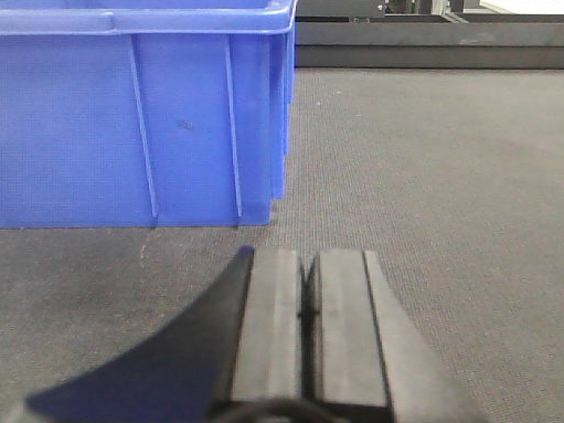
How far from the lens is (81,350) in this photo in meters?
0.317

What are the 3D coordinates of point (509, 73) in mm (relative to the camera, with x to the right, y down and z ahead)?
(388, -235, 912)

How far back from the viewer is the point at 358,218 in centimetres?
45.9

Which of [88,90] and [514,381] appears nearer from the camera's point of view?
[514,381]

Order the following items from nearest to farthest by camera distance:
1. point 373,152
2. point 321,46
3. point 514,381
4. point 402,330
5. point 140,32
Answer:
point 402,330, point 514,381, point 140,32, point 373,152, point 321,46

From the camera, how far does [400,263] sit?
1.302 feet

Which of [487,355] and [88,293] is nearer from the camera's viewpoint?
[487,355]

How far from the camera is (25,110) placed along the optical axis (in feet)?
1.280

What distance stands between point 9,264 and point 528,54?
2.871ft

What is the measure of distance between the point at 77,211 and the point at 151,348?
37.9 centimetres

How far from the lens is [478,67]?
940 millimetres

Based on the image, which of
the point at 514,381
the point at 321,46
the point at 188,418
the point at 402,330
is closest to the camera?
the point at 188,418

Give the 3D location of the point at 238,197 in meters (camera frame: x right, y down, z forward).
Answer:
(-0.033, -0.011, 0.424)

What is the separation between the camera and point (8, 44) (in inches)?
14.36

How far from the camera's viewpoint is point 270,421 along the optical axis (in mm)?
68

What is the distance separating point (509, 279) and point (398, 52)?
0.640m

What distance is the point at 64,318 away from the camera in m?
0.342

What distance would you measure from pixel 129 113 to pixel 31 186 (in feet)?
0.329

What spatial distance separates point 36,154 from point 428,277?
29.7cm

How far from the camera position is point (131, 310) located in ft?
1.143

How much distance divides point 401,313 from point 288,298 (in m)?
0.020

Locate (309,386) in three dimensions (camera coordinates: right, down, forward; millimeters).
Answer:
(4, 24, 78)

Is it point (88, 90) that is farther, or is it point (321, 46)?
point (321, 46)
